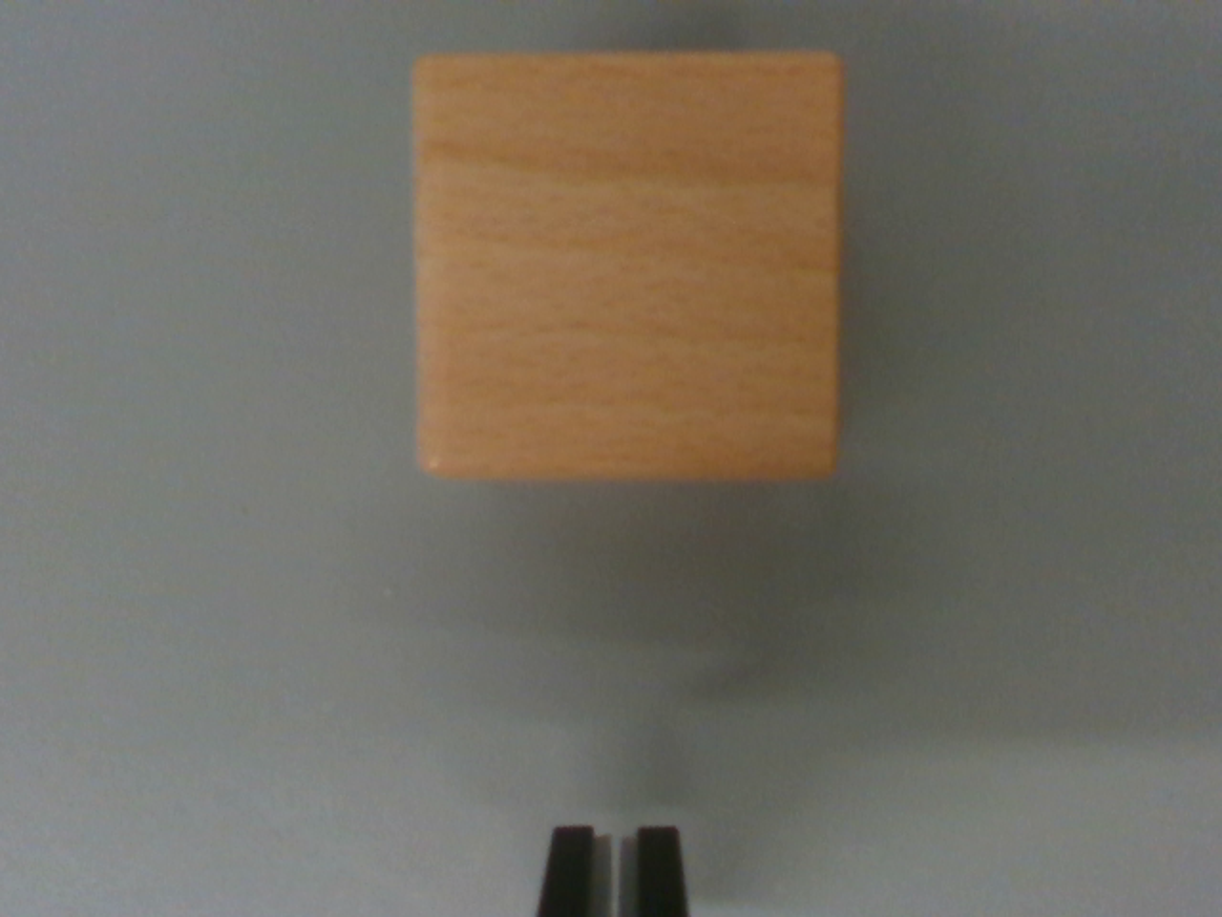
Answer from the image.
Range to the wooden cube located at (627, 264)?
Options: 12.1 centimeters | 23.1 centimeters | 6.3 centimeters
12.1 centimeters
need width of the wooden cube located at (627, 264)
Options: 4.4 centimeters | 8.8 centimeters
4.4 centimeters
